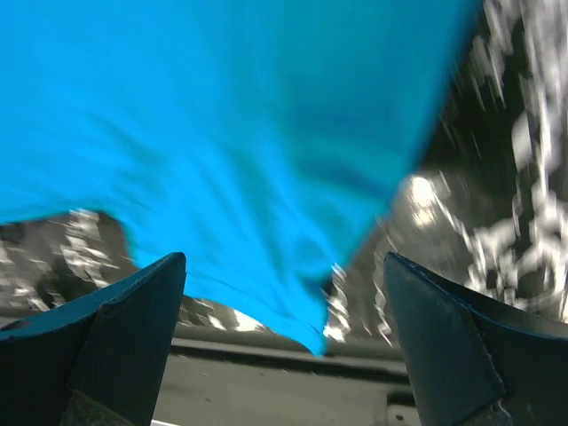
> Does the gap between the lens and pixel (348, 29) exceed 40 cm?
nope
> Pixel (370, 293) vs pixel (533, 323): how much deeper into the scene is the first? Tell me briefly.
The front-to-back separation from pixel (533, 323) back to pixel (370, 293) is 15.9 cm.
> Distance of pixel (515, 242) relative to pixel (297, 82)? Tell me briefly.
distance from pixel (297, 82) to pixel (515, 242) is roughly 14.5 cm
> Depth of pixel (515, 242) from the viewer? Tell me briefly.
The estimated depth of pixel (515, 242) from the camera is 18.7 cm.
